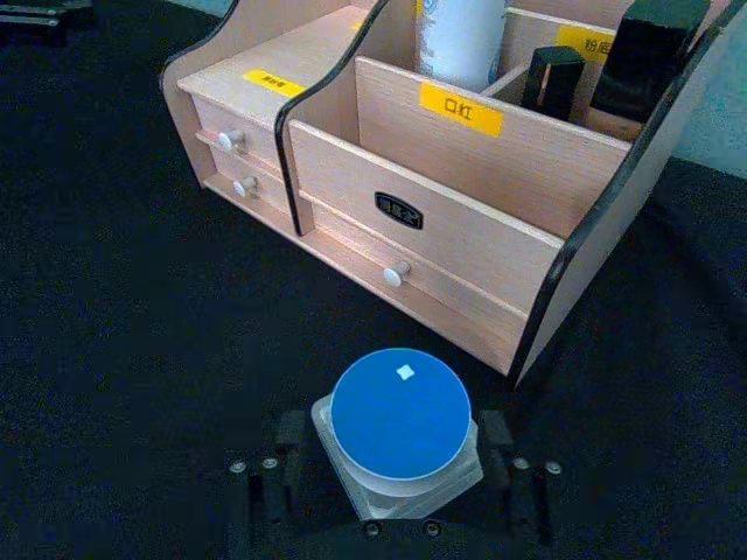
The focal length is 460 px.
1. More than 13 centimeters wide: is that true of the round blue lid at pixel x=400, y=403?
No.
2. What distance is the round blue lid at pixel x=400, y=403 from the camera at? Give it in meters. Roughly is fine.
0.18 meters.
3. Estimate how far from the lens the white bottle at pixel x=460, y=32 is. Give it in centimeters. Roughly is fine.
23 centimeters.
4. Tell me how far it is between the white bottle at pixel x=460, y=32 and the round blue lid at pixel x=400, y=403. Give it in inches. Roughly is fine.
7 inches.
